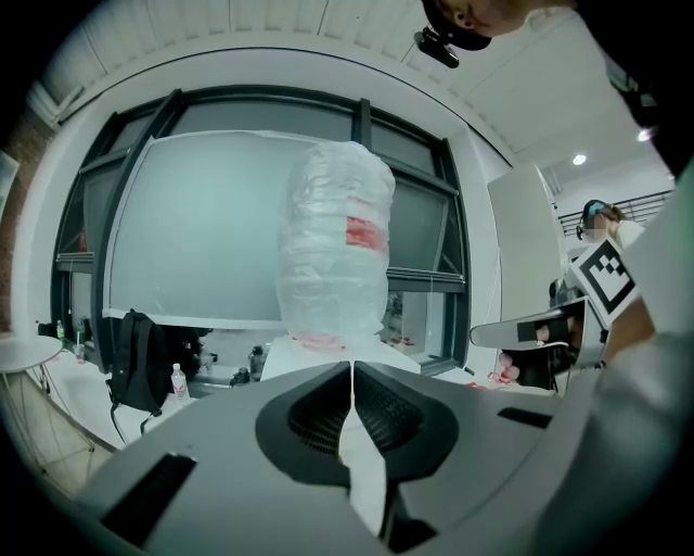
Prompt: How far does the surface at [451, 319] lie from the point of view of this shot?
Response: Around 125.7 cm

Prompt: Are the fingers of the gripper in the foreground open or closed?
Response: The gripper is closed, with the tips of its fingers brought together.

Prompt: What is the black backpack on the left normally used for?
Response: It is normally used for carrying personal belongings on one's back.

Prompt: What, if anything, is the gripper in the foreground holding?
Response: The gripper does not appear to be holding anything.

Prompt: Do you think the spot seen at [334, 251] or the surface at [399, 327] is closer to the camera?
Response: The spot seen at [334, 251]

